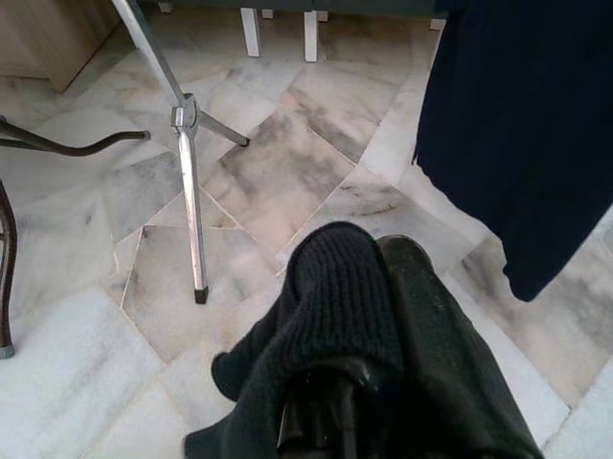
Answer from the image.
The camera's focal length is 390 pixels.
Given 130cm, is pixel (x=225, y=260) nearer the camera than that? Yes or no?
Yes.

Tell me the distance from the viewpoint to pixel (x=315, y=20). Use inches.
43.2in.

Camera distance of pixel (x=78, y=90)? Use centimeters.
118.9cm.

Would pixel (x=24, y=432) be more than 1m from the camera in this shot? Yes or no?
No.

